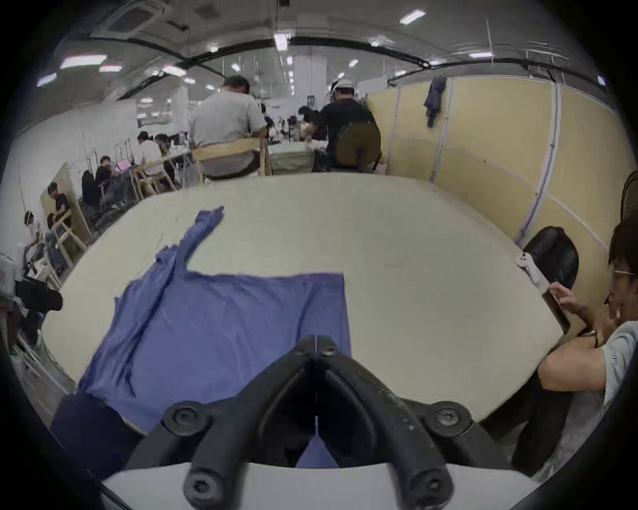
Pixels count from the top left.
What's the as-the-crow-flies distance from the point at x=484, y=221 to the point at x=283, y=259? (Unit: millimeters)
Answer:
880
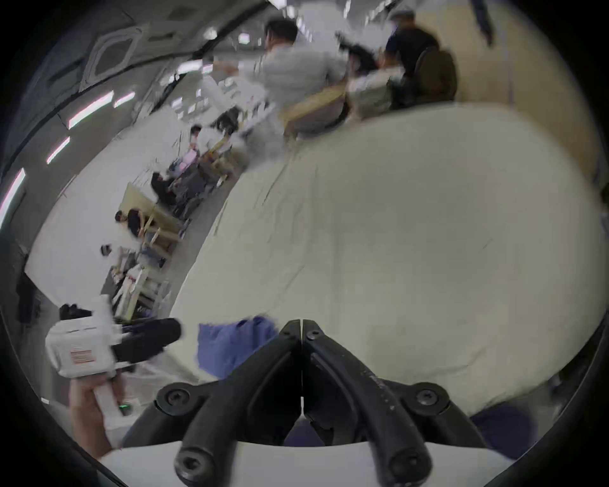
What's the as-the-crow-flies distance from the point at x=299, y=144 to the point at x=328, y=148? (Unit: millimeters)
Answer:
540
